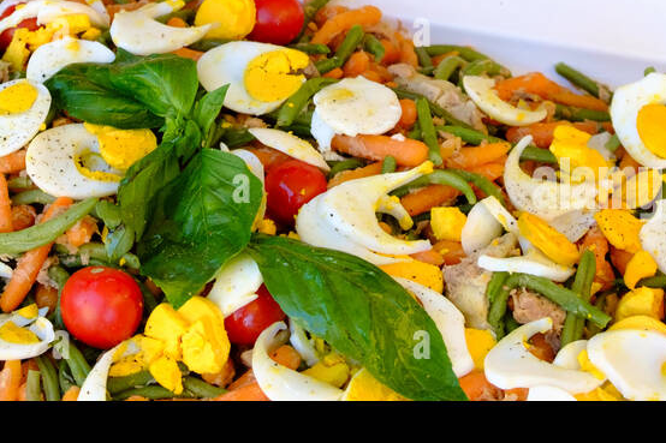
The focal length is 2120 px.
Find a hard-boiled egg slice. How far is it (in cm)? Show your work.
Location: (361, 217)
Endpoints: (298, 231), (429, 171)
Span in pixels = √((429 − 298)² + (231 − 171)²) = 144 px
Actual span ≈ 6.0 cm
Distance from the camera = focal length × actual span / span in pixels = 2120 × 6.0 / 144 = 88.3 cm
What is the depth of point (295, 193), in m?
0.906
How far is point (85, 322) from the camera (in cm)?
85.6
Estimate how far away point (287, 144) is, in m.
0.921
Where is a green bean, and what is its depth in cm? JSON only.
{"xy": [34, 232], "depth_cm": 88.3}
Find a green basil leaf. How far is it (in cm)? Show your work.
Location: (358, 315)
Endpoints: (254, 238), (463, 394)
Span in pixels = √((463 − 254)² + (394 − 238)²) = 261 px
Actual span ≈ 10.2 cm
Distance from the camera = focal length × actual span / span in pixels = 2120 × 10.2 / 261 = 82.9 cm
